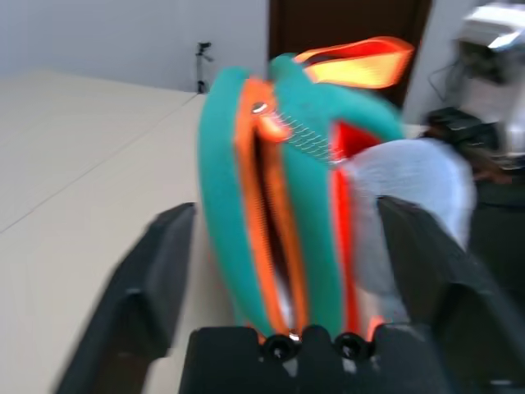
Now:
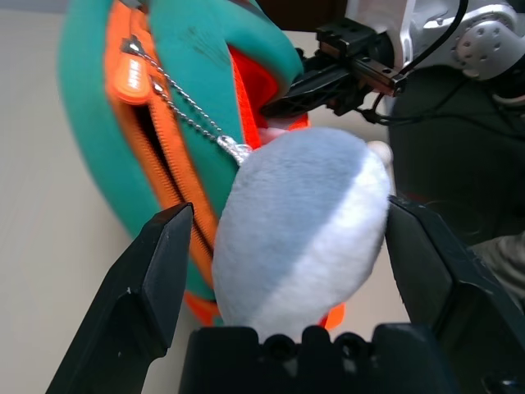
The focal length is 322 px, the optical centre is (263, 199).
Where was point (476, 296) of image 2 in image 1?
on the gripper
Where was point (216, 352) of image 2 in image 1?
on the gripper
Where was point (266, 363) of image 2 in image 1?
on the gripper
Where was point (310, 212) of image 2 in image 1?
hidden
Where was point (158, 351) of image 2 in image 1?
on the gripper
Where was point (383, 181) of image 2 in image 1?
moved
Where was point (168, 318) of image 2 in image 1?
on the gripper
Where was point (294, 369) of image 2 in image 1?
on the gripper
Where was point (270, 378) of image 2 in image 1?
on the gripper
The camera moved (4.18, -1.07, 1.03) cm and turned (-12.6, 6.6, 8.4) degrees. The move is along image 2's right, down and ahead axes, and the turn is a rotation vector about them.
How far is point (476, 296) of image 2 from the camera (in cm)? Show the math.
In image 1: it moves with the camera, so can't triangulate
Depth by eye ≈ 7.2 cm
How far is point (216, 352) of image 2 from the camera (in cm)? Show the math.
In image 1: it moves with the camera, so can't triangulate
Depth by eye ≈ 6.5 cm
